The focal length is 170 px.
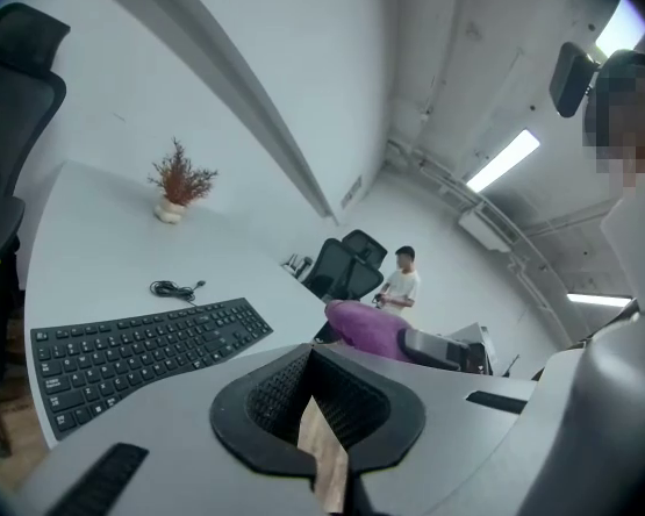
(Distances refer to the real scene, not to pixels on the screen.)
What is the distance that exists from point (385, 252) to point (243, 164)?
1170mm

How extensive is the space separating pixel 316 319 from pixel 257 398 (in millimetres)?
676

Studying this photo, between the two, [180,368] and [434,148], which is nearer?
[180,368]

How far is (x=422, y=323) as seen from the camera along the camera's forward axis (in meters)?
3.014

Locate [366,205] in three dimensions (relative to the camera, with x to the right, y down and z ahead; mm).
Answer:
(895, -1062, 3432)

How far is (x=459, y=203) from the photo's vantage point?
2961 mm

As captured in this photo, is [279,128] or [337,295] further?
[337,295]

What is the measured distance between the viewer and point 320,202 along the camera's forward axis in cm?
237.8

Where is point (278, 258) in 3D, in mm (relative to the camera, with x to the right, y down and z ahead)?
(-632, 8, 2458)

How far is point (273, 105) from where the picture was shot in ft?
2.503

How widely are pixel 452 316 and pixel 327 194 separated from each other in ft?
10.495

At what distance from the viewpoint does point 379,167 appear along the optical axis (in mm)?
3216

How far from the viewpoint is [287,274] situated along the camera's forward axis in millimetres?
975

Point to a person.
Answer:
(401, 279)

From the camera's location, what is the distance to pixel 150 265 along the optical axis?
0.982ft

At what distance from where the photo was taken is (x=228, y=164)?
937 mm

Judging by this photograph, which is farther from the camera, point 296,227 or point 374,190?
point 374,190

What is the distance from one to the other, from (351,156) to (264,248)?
1517 millimetres
